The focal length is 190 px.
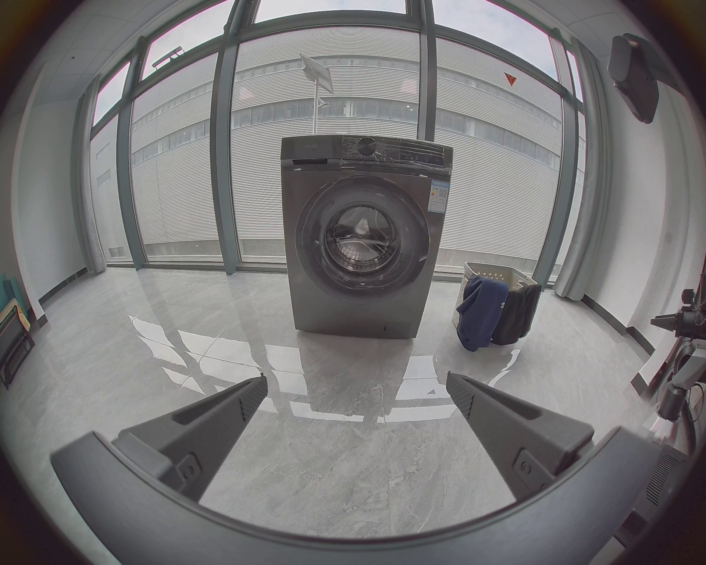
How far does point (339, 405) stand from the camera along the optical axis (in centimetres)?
59.5

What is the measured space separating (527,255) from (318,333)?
6.643ft

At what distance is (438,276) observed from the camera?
59.50 inches

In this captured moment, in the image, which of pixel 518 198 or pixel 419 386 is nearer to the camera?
pixel 419 386

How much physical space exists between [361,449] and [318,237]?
0.707 m

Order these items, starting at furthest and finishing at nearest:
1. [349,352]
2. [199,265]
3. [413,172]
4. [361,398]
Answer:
[199,265], [349,352], [361,398], [413,172]

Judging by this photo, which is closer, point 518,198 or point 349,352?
point 349,352

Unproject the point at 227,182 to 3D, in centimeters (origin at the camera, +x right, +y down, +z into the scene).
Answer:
(-97.5, -77.9, 124.2)

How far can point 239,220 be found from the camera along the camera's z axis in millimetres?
1417

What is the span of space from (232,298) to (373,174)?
45.00 inches

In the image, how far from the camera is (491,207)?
1302 mm

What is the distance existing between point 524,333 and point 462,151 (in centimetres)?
128.9

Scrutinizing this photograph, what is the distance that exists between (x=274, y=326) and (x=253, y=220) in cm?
96.0

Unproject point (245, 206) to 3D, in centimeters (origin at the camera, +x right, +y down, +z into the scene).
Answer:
(-85.3, -60.8, 136.3)

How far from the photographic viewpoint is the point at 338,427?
0.521m

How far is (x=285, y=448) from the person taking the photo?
0.443 meters

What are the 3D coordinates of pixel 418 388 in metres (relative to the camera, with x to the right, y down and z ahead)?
(0.255, 0.408, 0.656)

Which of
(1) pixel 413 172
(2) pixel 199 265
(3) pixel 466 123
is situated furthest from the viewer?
(2) pixel 199 265

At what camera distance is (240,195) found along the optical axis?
1319 millimetres

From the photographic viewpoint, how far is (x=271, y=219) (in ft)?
4.623

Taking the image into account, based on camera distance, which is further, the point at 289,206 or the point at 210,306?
the point at 210,306

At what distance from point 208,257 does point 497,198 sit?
2.611 metres

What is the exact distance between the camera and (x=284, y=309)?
1088mm
